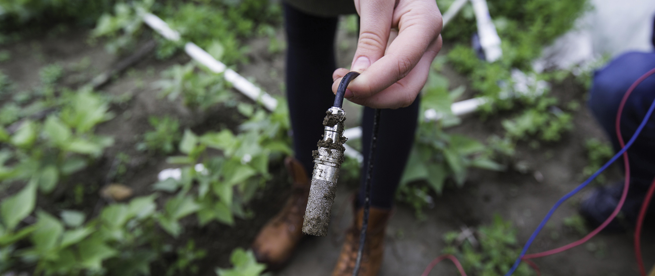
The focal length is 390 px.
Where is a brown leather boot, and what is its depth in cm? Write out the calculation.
Position in the image: (284, 222)
Opposite edges: (268, 267), (304, 168)
Size in the image = sqrt((304 - 268)^2 + (267 - 168)^2) = 105 px
Physical size: about 21.7 cm
Depth = focal length * physical size / size in the image = 390 * 21.7 / 105 = 80.6 cm
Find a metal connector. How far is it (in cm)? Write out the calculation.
Position in the image: (325, 173)
Opposite edges: (314, 235), (338, 107)
Size in the image = sqrt((338 - 314)^2 + (235 - 107)^2) = 130 px
Physical size: about 12.1 cm
Depth = focal length * physical size / size in the image = 390 * 12.1 / 130 = 36.3 cm
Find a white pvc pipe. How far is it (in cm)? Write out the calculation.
Position in the image: (212, 63)
Opposite edges: (143, 16), (275, 106)
Size in the image = sqrt((275 - 143)^2 + (106 - 16)^2) = 160 px
Physical size: about 48.9 cm
Depth = focal length * physical size / size in the image = 390 * 48.9 / 160 = 119.2 cm
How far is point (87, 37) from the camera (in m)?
1.436
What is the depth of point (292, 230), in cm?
80.7
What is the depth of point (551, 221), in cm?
88.3
